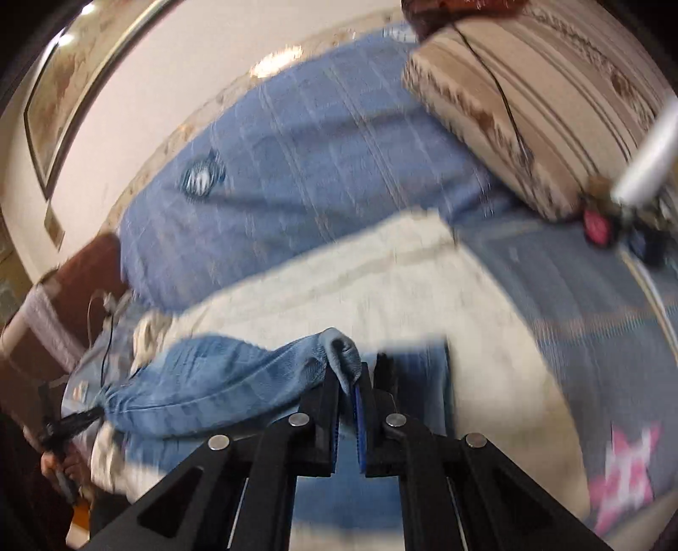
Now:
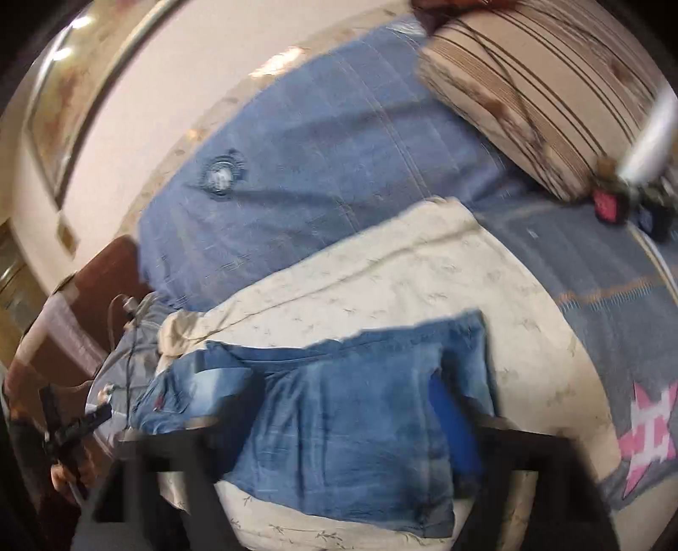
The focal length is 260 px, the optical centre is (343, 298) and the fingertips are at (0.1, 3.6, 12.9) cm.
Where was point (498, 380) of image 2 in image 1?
[459, 415]
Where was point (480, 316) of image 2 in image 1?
[445, 342]
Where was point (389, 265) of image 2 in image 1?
[359, 280]
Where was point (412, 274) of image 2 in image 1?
[381, 292]
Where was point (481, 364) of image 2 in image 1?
[440, 397]
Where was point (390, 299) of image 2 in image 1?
[356, 317]
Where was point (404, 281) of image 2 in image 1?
[372, 298]
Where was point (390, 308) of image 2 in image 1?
[353, 326]
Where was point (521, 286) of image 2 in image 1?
[496, 311]
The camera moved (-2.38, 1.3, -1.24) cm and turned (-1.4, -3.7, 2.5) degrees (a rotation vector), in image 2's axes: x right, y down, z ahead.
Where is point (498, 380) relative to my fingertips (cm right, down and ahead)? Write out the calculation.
Match in image 1: (459, 415)
Lens distortion: too large to triangulate
Depth ≈ 17.8 cm
Right of the camera ≈ 12.7 cm
Down from the camera ≈ 6.7 cm
From the fingertips = (right, down, depth) - fingertips = (12.7, 6.7, 17.8) - (0.1, 3.6, 12.9) = (12.6, 3.1, 4.9) cm
Would closing now pinch that exact spot? no
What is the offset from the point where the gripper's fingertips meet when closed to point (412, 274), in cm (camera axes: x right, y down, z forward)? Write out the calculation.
Match in image 1: (381, 292)
Lens distortion: too large to triangulate
Depth ≈ 32.2 cm
Right of the camera ≈ 8.8 cm
Down from the camera ≈ -3.0 cm
From the fingertips = (right, down, depth) - fingertips = (8.8, -3.0, 32.2) - (0.1, 3.6, 12.9) = (8.7, -6.6, 19.3) cm
Would closing now pinch that exact spot? no
